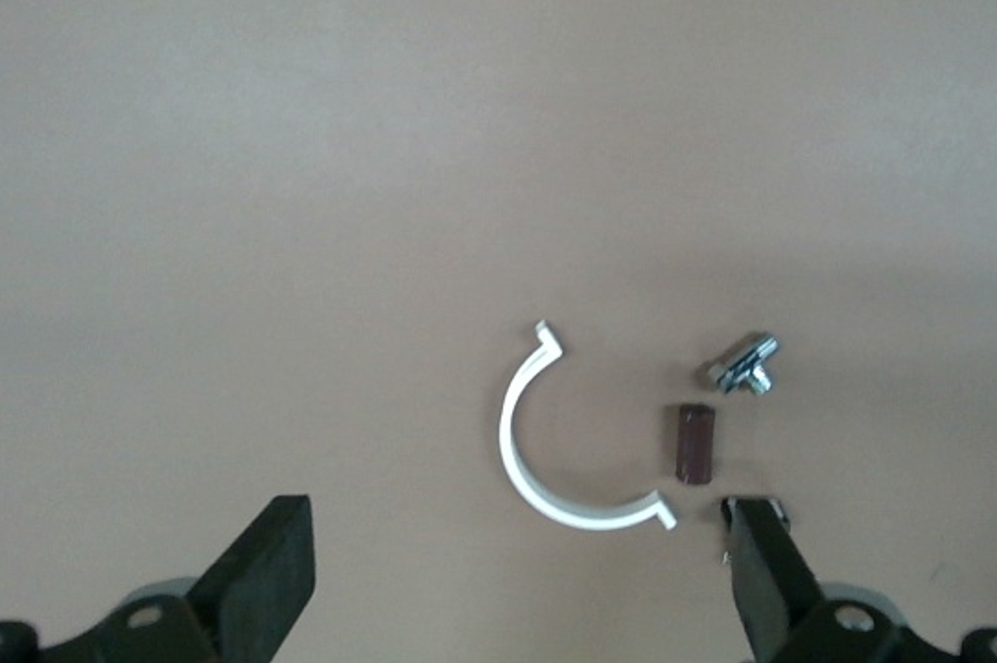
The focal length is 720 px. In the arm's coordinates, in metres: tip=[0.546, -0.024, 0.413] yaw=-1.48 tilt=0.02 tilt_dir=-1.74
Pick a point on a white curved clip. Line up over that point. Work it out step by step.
White curved clip: at (564, 511)
Spot straight below the gripper: (544, 298)
Gap right in the image ≈ 0.012 m
Gap up in the image ≈ -0.174 m
Image right, in the arm's axes = (cos(yaw), sin(yaw)) = (cos(-1.48), sin(-1.48)) = (0.091, -0.996)
Image up, in the arm's axes = (-sin(yaw), cos(yaw)) = (0.996, 0.091)
Move = gap right × image right + gap up × image up = 0.012 × (0.091, -0.996) + (-0.174) × (0.996, 0.091) = (-0.172, -0.028) m
Goal = tip + move = (0.546, -0.024) + (-0.172, -0.028) = (0.374, -0.052) m
Distance to move = √((-0.172)² + (-0.028)²) = 0.174 m
Lined up before moving (within 0.02 m)? 0.174 ≥ 0.02, so no
